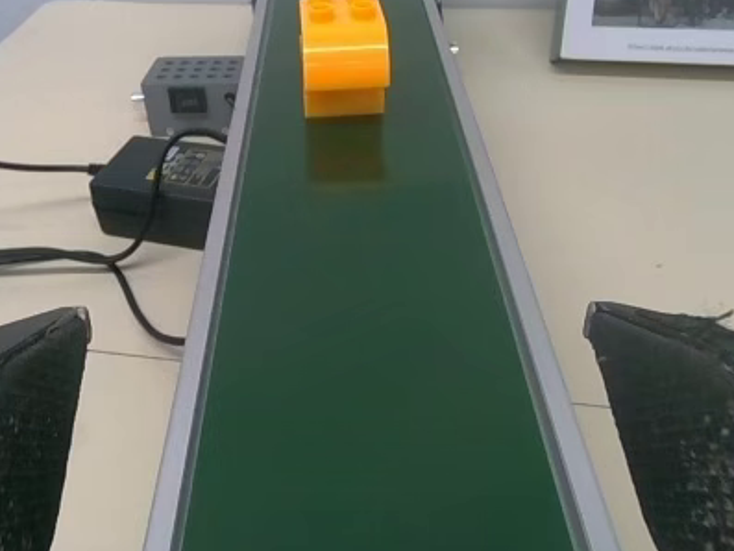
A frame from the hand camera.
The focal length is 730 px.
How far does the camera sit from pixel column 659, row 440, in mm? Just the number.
88

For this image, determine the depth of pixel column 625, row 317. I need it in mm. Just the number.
97

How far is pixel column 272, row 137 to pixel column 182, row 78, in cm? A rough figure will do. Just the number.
15

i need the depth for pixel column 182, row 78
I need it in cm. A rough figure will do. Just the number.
40

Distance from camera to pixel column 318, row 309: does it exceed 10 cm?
yep

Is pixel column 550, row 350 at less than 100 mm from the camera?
nope

